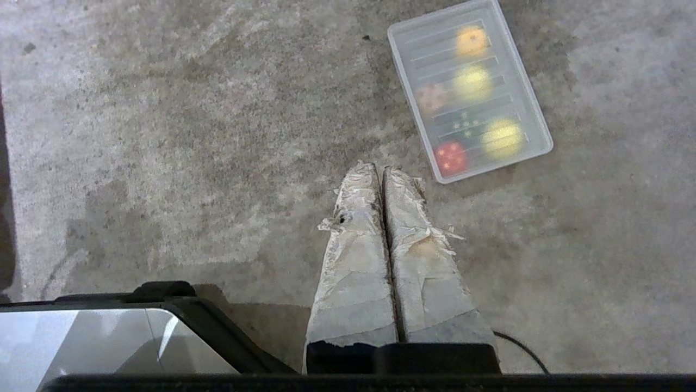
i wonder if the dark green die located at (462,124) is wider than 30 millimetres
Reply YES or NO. YES
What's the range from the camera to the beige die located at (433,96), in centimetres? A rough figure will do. Roughly 57 centimetres from the viewpoint.
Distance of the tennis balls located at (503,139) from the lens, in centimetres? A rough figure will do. Roughly 56 centimetres.
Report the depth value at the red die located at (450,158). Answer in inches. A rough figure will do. Close to 22 inches.
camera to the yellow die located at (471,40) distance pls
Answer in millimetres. I'd say 576 millimetres.
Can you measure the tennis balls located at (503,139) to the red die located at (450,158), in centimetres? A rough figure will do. ~9 centimetres
